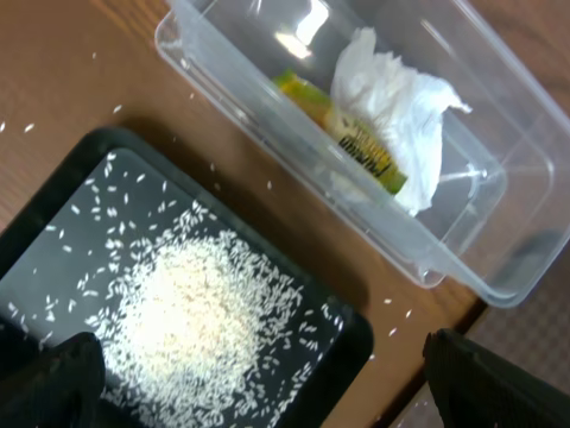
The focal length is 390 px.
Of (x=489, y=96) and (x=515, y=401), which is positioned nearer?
(x=515, y=401)

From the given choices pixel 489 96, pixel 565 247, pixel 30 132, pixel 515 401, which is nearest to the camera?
pixel 515 401

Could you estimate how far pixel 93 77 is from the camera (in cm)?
29.3

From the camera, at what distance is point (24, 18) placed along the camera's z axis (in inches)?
10.99

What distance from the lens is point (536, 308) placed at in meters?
0.400

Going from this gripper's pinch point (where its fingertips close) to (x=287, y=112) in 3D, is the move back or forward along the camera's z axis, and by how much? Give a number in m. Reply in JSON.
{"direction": "forward", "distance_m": 0.135}

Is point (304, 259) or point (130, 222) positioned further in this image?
point (304, 259)

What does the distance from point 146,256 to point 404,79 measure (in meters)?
0.249

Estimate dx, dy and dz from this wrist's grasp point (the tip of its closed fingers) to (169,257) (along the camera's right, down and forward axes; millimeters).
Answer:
(-87, 1, 211)

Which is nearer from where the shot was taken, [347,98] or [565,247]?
[347,98]

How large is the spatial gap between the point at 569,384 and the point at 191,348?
388mm

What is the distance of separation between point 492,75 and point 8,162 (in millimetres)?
364

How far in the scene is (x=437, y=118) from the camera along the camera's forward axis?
33.1cm

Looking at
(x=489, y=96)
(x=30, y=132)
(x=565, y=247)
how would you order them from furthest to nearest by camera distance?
(x=565, y=247), (x=489, y=96), (x=30, y=132)

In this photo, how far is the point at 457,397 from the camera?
79mm

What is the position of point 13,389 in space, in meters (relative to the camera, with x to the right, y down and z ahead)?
(-0.049, 0.031, 0.065)

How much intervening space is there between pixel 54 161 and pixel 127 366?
172mm

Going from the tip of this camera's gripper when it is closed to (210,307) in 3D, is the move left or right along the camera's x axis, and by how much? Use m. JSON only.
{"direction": "left", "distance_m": 0.054}

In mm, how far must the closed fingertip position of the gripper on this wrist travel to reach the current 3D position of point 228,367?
247

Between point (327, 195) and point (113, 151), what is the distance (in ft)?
0.590

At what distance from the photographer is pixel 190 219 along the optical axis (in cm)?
31.0

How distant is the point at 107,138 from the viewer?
0.287 meters

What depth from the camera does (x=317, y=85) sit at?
33.9 centimetres

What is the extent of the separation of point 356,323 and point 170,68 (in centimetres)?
26.6

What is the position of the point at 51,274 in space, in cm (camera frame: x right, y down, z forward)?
(-17.9, 4.6, 28.3)

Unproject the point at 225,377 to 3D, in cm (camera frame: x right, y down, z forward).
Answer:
(-5.0, 13.6, 31.8)

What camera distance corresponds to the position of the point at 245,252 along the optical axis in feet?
1.056
